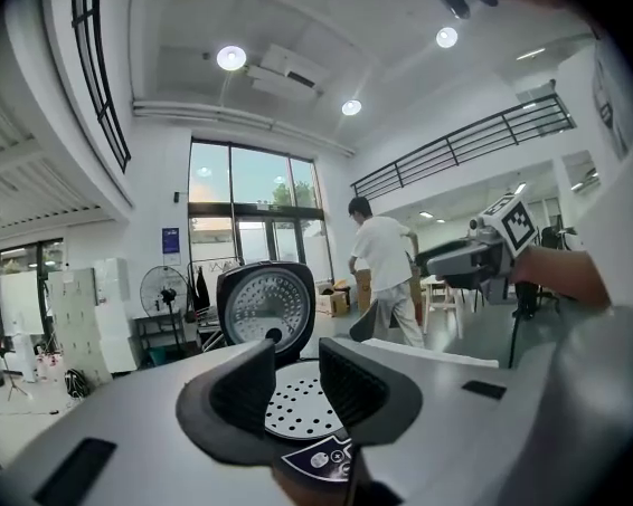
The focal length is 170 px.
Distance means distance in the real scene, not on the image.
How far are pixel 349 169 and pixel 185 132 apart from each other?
196.56 inches

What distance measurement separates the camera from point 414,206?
433.2 centimetres

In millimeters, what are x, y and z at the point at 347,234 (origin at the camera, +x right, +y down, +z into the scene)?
(918, -566, 5025)

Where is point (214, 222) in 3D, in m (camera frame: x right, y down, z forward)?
(-2.060, -0.632, 3.037)

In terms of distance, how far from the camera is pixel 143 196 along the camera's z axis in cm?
201.1

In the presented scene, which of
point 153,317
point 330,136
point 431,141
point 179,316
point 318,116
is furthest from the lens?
point 330,136

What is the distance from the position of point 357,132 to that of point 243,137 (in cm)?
357.2

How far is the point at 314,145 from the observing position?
476.7 centimetres

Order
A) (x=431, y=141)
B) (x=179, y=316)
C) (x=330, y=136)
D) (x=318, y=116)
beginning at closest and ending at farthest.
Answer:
(x=179, y=316) → (x=431, y=141) → (x=318, y=116) → (x=330, y=136)

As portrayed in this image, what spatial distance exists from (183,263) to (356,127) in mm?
5925

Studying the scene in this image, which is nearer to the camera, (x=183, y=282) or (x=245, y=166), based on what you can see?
(x=183, y=282)

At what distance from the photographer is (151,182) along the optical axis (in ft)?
6.925

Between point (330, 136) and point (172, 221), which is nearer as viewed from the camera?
point (172, 221)

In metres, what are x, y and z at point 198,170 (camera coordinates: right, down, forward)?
(-2.495, -1.831, 2.932)

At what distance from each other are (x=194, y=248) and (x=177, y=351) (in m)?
1.850

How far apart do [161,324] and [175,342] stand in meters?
0.375

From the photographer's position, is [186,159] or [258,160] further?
[258,160]

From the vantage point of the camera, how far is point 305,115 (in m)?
4.037

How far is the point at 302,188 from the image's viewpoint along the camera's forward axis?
4665 millimetres

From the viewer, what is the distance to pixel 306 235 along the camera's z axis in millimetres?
4460

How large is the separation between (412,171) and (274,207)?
12.159ft

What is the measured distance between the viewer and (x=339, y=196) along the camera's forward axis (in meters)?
5.085

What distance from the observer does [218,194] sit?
3155mm
